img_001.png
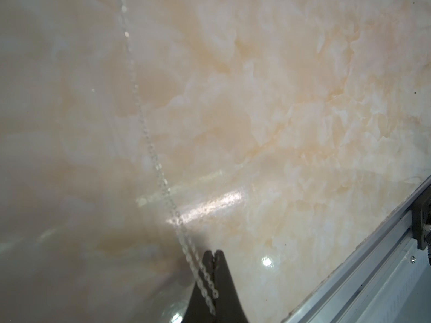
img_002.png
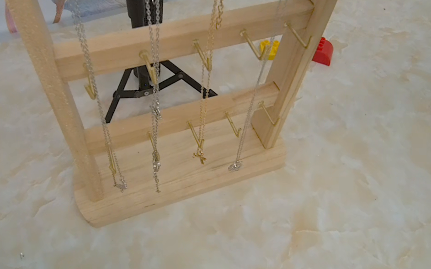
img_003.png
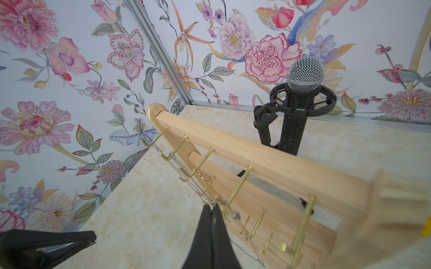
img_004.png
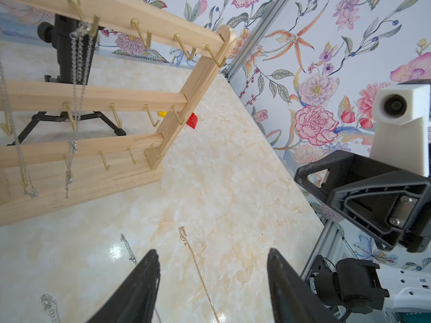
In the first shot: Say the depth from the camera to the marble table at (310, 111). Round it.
Depth: 14 cm.

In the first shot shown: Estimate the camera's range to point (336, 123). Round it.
I'd estimate 16 cm.

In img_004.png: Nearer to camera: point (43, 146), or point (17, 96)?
point (17, 96)

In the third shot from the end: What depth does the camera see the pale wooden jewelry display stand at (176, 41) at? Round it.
It's 22 cm away.

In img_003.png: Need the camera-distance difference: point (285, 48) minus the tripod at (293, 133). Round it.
9 cm, approximately.

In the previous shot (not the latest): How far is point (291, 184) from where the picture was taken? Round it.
Close to 9 cm.

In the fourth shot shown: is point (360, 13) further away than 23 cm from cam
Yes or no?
Yes.

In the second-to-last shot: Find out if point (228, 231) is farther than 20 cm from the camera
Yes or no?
Yes.

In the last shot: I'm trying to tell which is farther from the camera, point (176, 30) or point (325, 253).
Point (325, 253) is the farther one.

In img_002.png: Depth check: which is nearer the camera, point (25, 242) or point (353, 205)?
Point (25, 242), I think.

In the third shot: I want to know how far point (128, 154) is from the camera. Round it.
Point (128, 154) sits about 63 cm away.

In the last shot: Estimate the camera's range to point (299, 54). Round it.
Roughly 68 cm from the viewpoint.

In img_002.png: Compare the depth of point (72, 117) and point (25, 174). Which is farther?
Farther: point (25, 174)

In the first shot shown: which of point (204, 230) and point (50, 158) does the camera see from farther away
It would be point (204, 230).

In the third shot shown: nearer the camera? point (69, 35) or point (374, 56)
Point (374, 56) sits closer.

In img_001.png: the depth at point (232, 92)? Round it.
Roughly 11 cm from the viewpoint.

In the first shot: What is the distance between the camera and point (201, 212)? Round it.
That's 10 cm.

